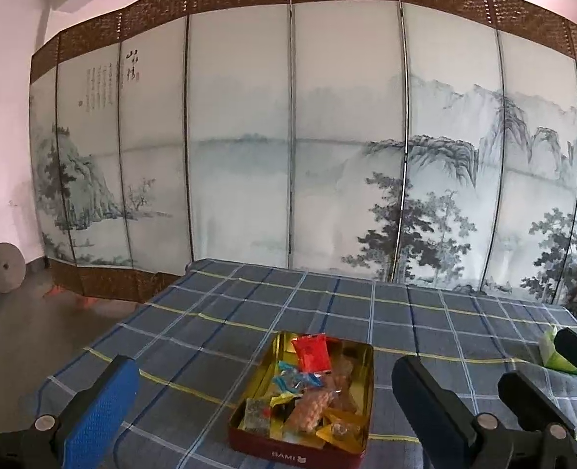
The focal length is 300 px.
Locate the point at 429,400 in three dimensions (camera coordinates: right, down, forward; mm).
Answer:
(46, 51, 78)

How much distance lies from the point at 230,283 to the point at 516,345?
777mm

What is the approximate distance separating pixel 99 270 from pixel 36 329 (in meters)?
0.66

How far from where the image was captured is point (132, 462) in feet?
0.88

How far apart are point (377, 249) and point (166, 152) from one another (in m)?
1.12

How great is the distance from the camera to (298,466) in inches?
11.43

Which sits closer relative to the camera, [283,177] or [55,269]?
[283,177]

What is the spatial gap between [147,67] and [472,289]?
2.00 m

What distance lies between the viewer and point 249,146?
4.320 feet

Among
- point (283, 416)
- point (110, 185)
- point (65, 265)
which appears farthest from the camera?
point (65, 265)

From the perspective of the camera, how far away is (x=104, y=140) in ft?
4.76

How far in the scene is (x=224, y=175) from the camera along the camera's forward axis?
1.36m

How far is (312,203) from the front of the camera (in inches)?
52.75

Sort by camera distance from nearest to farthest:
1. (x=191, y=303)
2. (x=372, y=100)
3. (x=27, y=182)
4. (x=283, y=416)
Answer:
(x=283, y=416)
(x=191, y=303)
(x=372, y=100)
(x=27, y=182)

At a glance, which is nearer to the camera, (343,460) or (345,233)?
(343,460)

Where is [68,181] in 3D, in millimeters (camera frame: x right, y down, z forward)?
(-1387, -391, 1526)

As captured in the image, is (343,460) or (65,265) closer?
(343,460)

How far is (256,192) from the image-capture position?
1.37 m

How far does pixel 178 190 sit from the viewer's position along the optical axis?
1425 millimetres

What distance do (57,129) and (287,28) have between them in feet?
4.93

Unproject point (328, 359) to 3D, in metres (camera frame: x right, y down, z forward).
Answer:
(0.068, 0.204, 0.463)

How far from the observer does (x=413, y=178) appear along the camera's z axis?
1.18 m

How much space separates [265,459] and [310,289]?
20.66 inches
